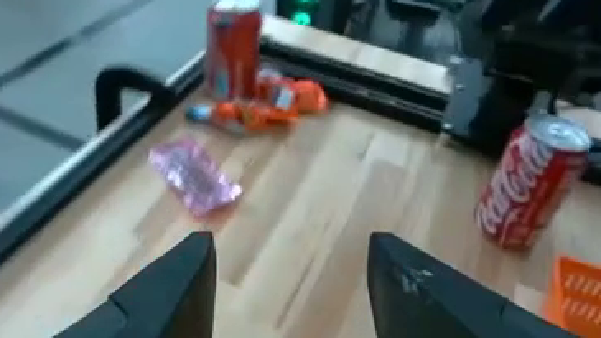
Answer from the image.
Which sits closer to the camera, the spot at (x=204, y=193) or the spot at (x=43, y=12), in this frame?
the spot at (x=204, y=193)

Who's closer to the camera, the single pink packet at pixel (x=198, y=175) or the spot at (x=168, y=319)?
the spot at (x=168, y=319)

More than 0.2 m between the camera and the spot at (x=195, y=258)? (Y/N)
N

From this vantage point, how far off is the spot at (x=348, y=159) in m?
approximately 0.619 m

